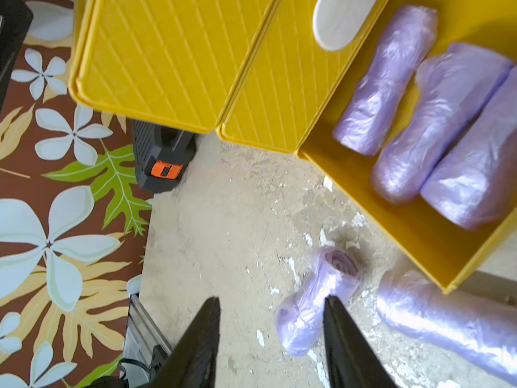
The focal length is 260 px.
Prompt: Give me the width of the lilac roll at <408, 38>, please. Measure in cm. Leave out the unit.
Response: 3.1

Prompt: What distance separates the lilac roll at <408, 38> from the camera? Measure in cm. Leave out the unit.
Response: 19.5

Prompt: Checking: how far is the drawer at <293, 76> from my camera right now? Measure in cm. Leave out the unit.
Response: 16.9

